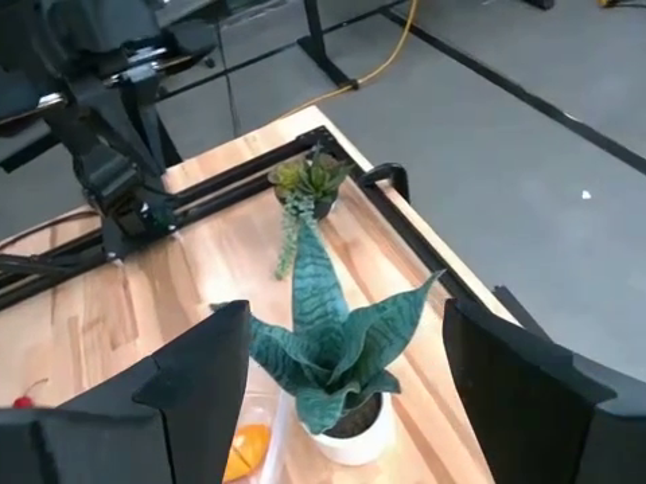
The camera sees the surface at (454, 344) at a depth of 0.10 m.
In this photo, of the surface at (61, 171) and the surface at (505, 230), the more distant one is the surface at (61, 171).
The distance from the surface at (211, 81) to the surface at (505, 230) is 2.13 m.
As far as I can tell, the surface at (211, 81) is 2.88 m from the camera.
From the viewpoint of this photo, the surface at (210, 38) is 0.37 m away.
